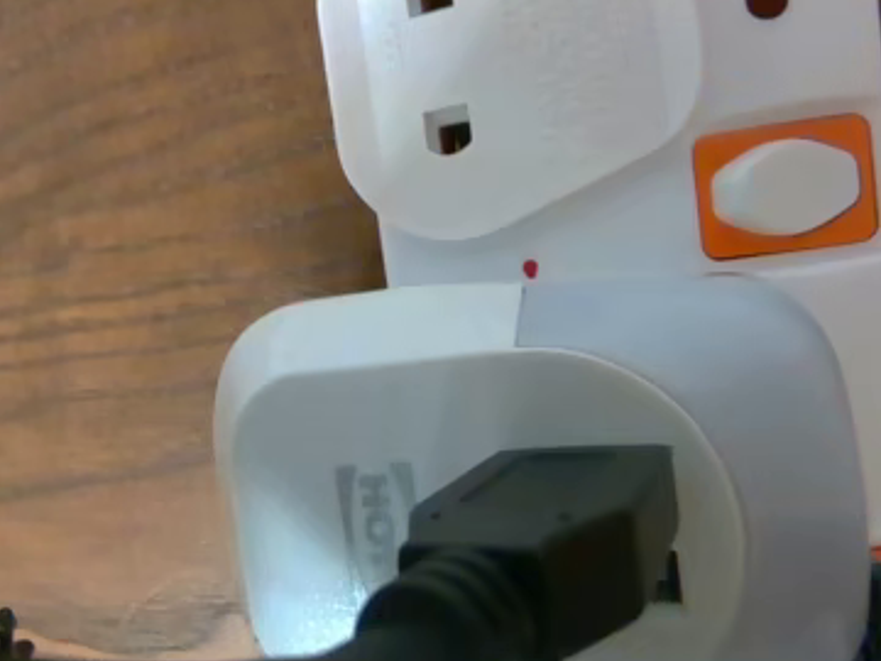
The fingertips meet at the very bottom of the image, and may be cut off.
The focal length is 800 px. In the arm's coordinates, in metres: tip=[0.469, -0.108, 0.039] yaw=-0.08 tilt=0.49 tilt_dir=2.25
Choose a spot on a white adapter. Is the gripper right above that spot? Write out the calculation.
White adapter: at (608, 84)
Going straight down, the gripper lands at: (373, 643)
Gap right in the image ≈ 0.024 m
Gap up in the image ≈ 0.068 m
Image right, in the arm's axes = (cos(yaw), sin(yaw)) = (cos(-0.08), sin(-0.08)) = (0.997, -0.080)
Image up, in the arm's axes = (-sin(yaw), cos(yaw)) = (0.080, 0.997)
Move = gap right × image right + gap up × image up = 0.024 × (0.997, -0.080) + 0.068 × (0.080, 0.997) = (0.029, 0.066) m
Target = tip + move = (0.469, -0.108) + (0.029, 0.066) = (0.498, -0.042) m
Distance to move = √(0.029² + 0.066²) = 0.072 m
Lined up (within 0.02 m)? 0.072 ≥ 0.02, so no
